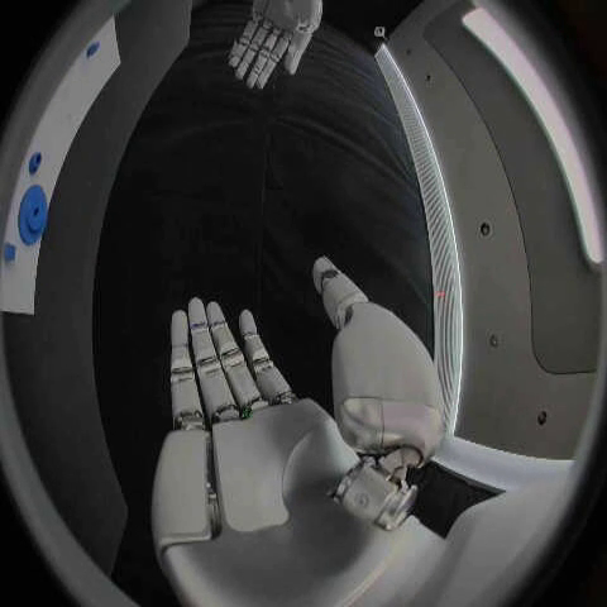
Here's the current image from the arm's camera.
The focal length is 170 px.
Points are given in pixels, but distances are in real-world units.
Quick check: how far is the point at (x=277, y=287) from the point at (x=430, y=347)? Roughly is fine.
Estimated: 112 cm.
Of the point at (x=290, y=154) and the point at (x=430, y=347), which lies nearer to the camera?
The point at (x=290, y=154), by the look of it.
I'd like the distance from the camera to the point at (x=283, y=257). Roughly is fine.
I'd estimate 63 cm.
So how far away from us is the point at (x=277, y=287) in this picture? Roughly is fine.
Somewhere near 61 cm.
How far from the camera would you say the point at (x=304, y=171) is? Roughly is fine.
Somewhere near 70 cm.
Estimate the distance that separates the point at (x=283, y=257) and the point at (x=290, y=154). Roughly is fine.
They're about 43 cm apart.
